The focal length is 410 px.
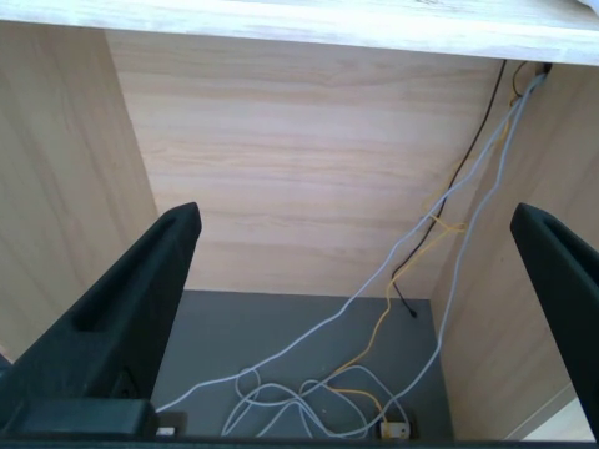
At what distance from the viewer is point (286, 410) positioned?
3.357 ft

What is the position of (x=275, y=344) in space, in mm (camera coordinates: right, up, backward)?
(-63, -325, -1133)

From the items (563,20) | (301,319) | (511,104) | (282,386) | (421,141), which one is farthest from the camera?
(301,319)

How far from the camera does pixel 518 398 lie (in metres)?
0.727

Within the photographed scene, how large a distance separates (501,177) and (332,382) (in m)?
0.636

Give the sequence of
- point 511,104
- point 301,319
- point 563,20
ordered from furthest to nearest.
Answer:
point 301,319
point 511,104
point 563,20

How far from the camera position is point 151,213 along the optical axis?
1.005 meters

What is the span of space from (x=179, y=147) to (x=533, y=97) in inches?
27.00

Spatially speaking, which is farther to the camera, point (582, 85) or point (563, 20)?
point (582, 85)

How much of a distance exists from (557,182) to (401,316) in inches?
25.17

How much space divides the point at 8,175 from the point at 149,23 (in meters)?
0.421

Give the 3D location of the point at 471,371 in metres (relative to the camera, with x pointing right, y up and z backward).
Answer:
(0.385, -0.330, -0.920)

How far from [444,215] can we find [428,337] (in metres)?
0.371

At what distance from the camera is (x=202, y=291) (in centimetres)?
124.0

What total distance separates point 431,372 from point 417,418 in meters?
0.126

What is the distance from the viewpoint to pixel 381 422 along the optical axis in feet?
3.288

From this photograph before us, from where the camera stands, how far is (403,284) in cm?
117.8

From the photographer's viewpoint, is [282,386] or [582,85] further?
[282,386]

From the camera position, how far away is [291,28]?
22.4 cm

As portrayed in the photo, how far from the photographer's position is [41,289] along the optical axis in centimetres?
62.0

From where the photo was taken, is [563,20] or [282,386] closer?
[563,20]

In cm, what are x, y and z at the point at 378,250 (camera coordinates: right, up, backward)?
(20.7, -7.0, -109.0)

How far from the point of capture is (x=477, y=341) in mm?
899
